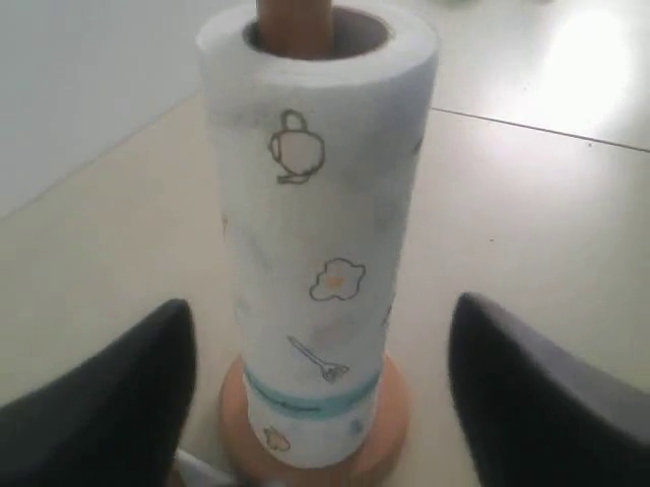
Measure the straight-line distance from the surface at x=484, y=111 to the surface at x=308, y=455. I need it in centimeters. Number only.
49.5
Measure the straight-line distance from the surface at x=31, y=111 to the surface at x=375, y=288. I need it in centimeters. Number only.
45.2
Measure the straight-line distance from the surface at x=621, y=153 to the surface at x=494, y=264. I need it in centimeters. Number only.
23.8
